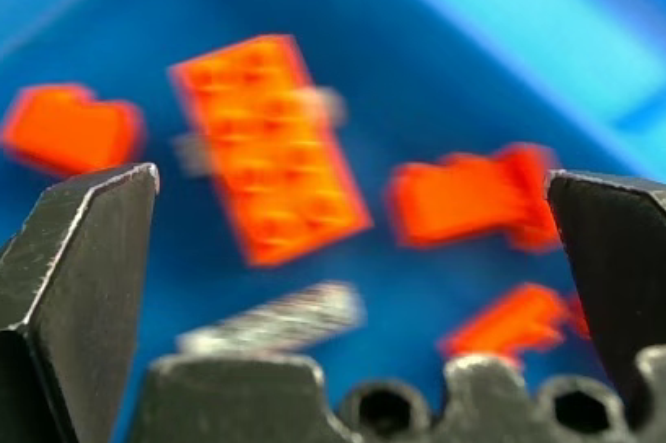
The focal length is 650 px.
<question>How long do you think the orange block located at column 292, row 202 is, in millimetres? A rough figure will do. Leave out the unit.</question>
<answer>54</answer>
